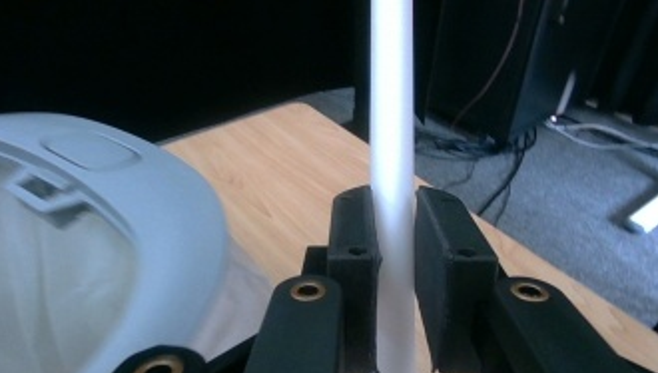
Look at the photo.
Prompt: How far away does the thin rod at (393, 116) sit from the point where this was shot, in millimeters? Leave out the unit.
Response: 98

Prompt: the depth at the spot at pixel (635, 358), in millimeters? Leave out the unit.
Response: 359

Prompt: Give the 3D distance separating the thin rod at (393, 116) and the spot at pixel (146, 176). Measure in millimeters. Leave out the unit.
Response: 101

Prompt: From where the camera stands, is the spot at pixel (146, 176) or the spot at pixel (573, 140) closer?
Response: spot at pixel (146, 176)

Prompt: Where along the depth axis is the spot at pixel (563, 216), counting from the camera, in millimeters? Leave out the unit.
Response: 1424

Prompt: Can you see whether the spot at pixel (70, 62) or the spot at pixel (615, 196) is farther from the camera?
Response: spot at pixel (615, 196)

